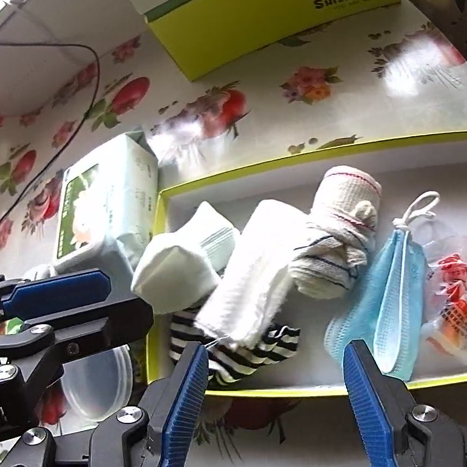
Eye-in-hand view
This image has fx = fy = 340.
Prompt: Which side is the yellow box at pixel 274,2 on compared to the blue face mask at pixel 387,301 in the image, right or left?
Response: Left.

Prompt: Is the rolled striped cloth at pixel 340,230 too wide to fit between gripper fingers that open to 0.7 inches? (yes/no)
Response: Yes.

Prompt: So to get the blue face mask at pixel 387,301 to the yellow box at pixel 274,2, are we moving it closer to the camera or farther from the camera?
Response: Farther.

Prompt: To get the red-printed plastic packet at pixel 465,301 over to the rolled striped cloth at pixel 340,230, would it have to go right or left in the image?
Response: Left.

